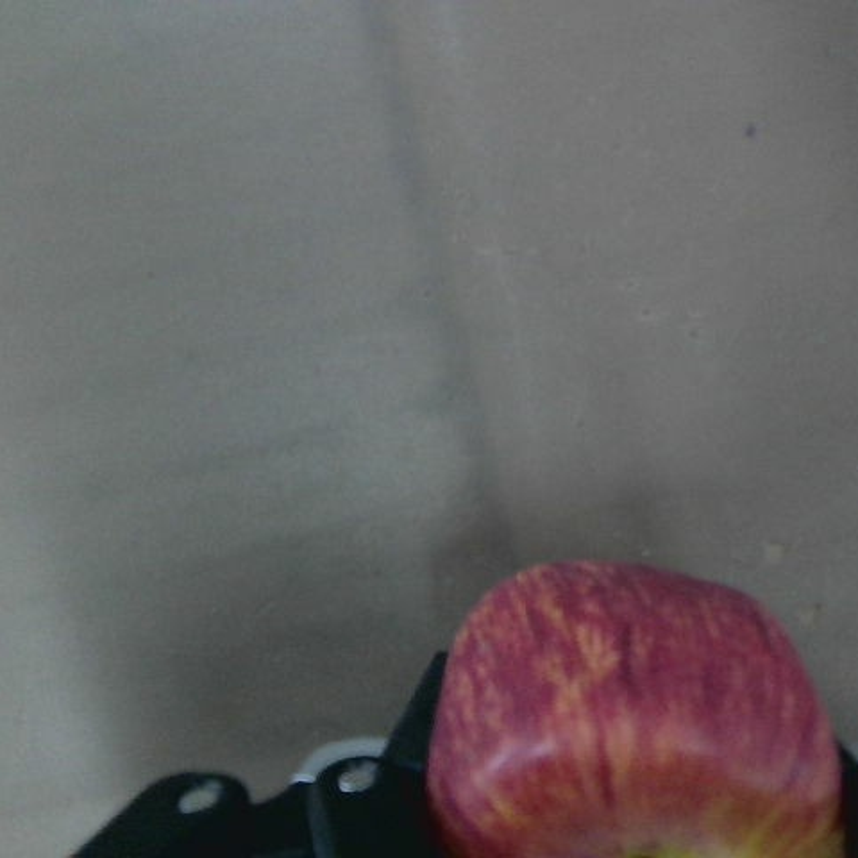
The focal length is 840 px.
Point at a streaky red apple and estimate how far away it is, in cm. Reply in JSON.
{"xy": [630, 714], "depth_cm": 10.3}
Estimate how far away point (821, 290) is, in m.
0.155
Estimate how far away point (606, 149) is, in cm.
15.4
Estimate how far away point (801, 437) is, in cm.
15.8
